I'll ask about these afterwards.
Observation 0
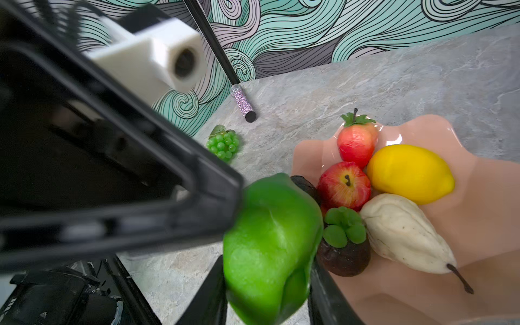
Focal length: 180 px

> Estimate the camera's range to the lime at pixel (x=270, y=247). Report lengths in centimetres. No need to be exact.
7
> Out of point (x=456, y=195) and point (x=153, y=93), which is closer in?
point (x=153, y=93)
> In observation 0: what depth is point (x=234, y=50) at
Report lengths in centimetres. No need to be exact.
76
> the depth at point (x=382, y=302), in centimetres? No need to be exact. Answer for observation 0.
17
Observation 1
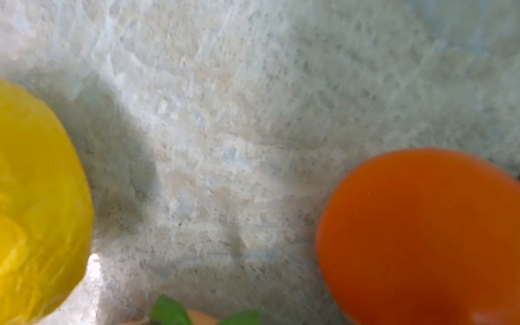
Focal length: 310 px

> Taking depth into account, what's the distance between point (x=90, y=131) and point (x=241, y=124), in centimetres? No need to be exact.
4
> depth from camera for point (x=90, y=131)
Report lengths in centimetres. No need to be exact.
8
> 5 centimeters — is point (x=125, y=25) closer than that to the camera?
no
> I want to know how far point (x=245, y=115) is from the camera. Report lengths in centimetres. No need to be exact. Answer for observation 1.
9
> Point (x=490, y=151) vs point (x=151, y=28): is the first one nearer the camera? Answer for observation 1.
no
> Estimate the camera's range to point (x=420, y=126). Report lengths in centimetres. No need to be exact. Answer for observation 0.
24
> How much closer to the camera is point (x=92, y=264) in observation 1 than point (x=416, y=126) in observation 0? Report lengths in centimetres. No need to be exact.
15
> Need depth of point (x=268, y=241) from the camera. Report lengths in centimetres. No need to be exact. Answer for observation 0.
7
